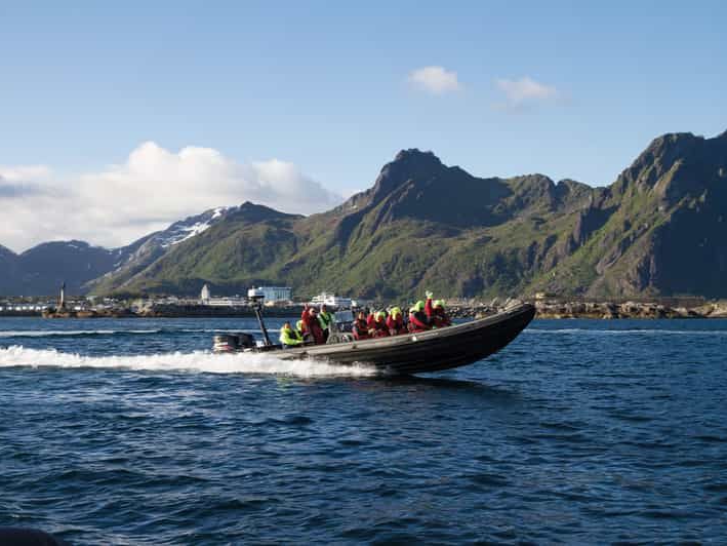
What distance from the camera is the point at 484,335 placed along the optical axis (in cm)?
2747

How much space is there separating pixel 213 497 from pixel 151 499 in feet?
3.33

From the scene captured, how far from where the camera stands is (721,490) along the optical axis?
12.6 meters

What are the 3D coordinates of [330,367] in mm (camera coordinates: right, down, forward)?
(-1311, 3791, 29162)

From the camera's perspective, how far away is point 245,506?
1163cm

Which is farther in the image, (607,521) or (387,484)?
(387,484)

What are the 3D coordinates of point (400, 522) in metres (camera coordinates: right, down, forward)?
(0.55, 3.72, 10.89)

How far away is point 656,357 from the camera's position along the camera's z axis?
1760 inches

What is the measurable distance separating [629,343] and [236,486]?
56.5m

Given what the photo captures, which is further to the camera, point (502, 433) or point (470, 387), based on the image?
point (470, 387)

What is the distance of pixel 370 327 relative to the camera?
29.9 m

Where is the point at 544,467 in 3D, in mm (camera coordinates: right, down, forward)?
(3514, 3765, 14183)

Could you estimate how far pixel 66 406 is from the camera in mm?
22133

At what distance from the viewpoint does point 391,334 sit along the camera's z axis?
29.4 m

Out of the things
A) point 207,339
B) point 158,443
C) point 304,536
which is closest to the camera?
point 304,536

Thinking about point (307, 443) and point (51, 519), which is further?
point (307, 443)

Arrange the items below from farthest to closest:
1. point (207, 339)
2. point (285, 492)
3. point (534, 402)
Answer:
point (207, 339) → point (534, 402) → point (285, 492)

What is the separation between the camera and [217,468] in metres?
14.1

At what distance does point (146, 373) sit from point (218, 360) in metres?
3.37

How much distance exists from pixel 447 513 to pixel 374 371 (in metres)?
17.4

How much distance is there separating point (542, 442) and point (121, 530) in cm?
973

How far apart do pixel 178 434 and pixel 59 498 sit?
18.3 feet

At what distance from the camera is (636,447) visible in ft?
52.4
